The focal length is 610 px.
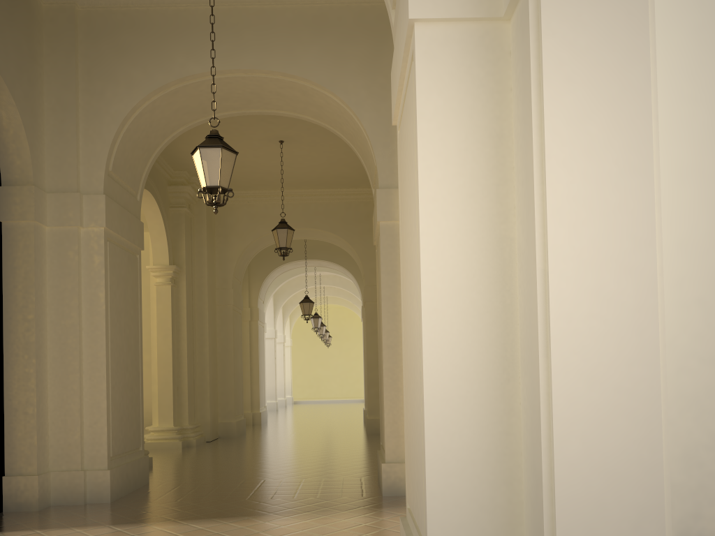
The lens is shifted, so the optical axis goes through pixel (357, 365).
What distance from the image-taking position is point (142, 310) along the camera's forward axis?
20.9 metres

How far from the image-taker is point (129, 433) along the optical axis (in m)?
8.72

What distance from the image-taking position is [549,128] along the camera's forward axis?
3.10m

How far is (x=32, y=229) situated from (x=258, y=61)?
3.61m

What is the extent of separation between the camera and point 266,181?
15.6 metres

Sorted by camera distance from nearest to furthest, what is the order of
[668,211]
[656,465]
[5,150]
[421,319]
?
[656,465] → [421,319] → [668,211] → [5,150]

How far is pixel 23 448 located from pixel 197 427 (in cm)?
769

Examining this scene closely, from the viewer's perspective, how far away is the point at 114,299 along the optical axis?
8.29 meters

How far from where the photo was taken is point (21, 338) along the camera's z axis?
754cm

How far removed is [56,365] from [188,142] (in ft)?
22.8

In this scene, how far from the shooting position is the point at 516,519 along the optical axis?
3.46 meters

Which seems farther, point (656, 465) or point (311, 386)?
point (311, 386)

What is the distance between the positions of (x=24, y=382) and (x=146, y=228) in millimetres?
14164

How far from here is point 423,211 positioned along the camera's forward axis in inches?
137

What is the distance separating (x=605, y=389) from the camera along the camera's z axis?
10.1ft

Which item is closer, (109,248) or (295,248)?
(109,248)

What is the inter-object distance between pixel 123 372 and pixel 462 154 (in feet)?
21.3

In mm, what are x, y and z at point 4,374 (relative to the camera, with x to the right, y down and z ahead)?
(-4346, 110, 7530)

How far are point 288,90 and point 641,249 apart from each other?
6780 millimetres

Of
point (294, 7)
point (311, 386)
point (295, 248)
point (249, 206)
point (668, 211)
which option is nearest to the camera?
point (668, 211)

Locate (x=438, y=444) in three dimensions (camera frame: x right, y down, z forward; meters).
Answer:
(0.46, 0.45, 3.46)

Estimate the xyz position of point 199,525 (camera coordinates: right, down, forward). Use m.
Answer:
(-1.69, 1.71, 6.54)
